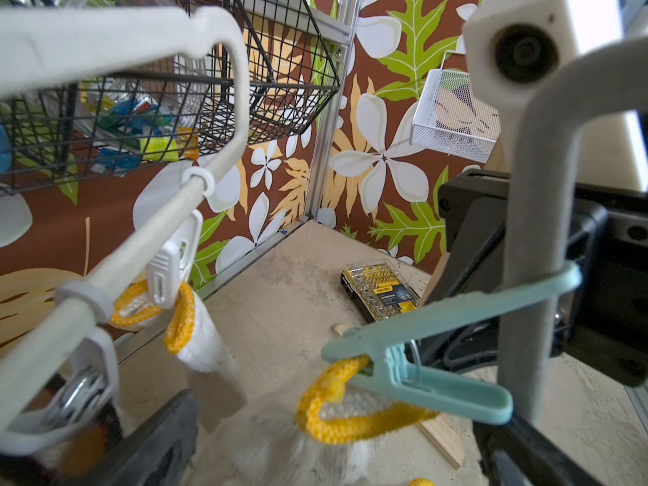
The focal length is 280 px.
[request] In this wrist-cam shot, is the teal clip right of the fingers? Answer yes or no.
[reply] yes
